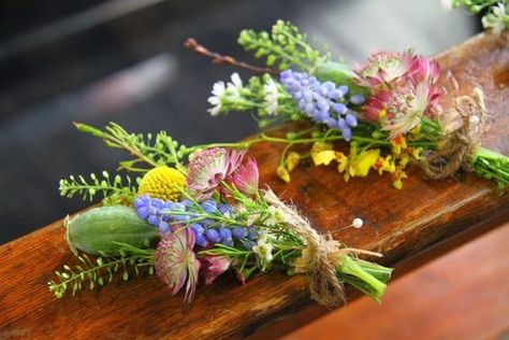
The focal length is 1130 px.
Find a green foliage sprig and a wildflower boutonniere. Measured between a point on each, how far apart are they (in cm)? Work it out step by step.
Green foliage sprig: at (141, 147), depth ≈ 38.1 cm
Wildflower boutonniere: at (200, 223), depth ≈ 34.8 cm
Offset in the image plane ≈ 3.2 cm
Depth offset = 38.1 - 34.8 = 3.3 cm
Total distance = √(offset in the image plane² + depth offset²) = √(3.2² + 3.3²) = 4.6 cm
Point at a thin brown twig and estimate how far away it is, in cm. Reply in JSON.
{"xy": [224, 58], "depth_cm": 41.9}
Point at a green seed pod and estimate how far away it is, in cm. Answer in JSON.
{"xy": [108, 230], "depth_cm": 35.6}
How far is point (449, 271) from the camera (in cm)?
54.0
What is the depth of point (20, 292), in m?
0.362
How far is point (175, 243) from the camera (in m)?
0.343
